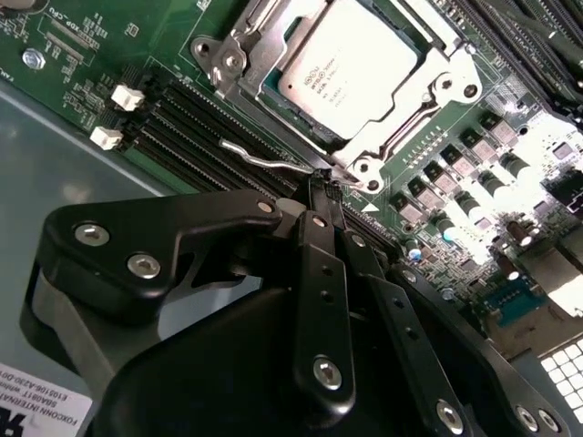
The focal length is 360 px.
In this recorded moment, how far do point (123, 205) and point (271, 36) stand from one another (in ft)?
0.28

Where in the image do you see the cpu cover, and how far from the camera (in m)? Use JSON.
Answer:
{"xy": [410, 113], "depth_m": 0.147}

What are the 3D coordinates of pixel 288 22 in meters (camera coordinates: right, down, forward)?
(-0.001, -0.071, 0.130)

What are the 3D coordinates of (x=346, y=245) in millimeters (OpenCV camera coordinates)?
(18, 9, 119)

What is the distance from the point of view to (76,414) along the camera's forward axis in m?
0.09

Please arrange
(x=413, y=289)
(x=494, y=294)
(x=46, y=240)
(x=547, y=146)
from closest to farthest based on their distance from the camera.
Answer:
(x=46, y=240) < (x=413, y=289) < (x=547, y=146) < (x=494, y=294)

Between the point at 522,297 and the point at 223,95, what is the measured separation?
0.612 ft

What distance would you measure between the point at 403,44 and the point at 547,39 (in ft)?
0.18

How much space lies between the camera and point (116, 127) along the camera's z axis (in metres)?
0.14

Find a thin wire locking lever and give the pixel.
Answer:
(260, 161)

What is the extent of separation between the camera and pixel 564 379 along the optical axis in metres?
0.17

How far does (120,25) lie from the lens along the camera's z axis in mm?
138

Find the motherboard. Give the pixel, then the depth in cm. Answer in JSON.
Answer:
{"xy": [510, 191], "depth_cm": 16.3}

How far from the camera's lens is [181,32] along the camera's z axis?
0.14m

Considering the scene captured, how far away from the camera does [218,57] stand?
0.457ft

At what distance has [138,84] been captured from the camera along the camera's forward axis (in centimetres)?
13.3

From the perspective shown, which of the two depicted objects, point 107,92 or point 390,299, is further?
point 107,92

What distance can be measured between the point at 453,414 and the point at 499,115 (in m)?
0.13

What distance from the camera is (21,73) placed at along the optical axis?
0.15 metres

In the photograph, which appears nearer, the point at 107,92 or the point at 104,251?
the point at 104,251
